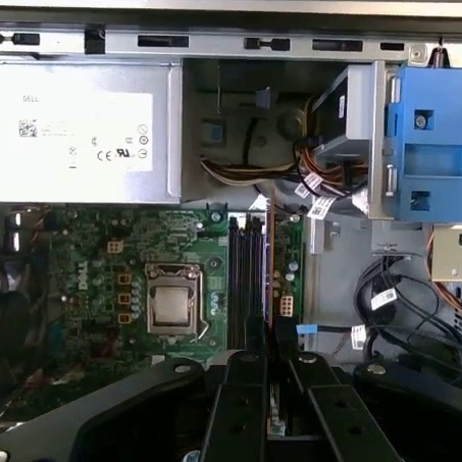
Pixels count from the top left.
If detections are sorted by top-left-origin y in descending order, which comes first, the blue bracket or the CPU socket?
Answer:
the CPU socket
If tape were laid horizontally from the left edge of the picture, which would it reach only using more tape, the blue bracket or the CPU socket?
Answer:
the blue bracket
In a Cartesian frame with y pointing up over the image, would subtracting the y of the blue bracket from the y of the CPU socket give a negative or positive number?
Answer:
negative
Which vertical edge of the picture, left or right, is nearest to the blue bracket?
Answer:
right
